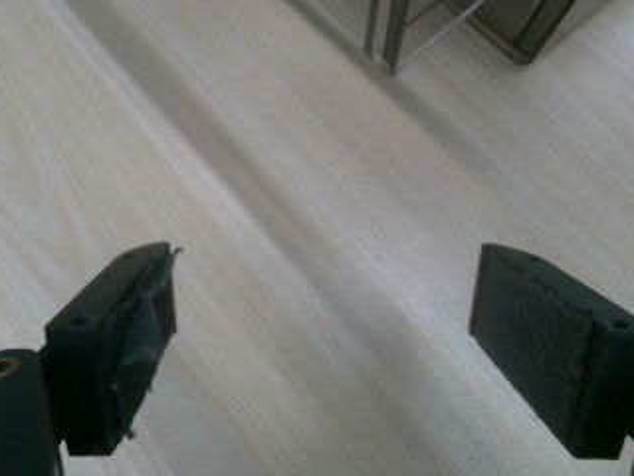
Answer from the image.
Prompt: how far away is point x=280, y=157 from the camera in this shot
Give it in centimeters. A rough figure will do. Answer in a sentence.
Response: From the viewpoint of this photo, point x=280, y=157 is 15 centimeters away.

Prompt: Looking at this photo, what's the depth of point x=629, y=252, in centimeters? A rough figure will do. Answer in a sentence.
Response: From the viewpoint of this photo, point x=629, y=252 is 15 centimeters away.

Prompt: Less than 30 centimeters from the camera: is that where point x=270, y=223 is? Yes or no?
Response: yes

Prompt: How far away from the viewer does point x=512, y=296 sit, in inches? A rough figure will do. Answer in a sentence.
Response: The range from the camera to point x=512, y=296 is 3 inches.

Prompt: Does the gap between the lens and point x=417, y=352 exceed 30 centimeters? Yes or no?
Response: no

